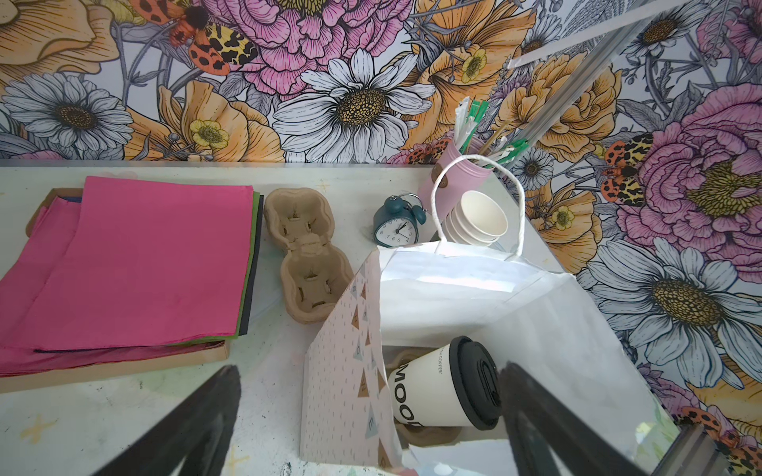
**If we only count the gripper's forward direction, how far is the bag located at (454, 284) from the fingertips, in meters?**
0.146 m

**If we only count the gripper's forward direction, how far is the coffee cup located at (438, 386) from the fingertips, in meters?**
0.125 m

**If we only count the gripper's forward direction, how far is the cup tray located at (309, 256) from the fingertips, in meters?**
0.284 m

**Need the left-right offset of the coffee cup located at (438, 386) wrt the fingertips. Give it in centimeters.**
right by 7.5 cm

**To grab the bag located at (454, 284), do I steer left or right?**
right

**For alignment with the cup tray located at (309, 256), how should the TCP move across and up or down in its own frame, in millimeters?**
left by 89 mm, then down by 127 mm

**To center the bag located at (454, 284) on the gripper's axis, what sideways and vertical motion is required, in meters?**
right by 0.082 m, then down by 0.073 m

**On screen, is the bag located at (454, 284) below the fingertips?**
no

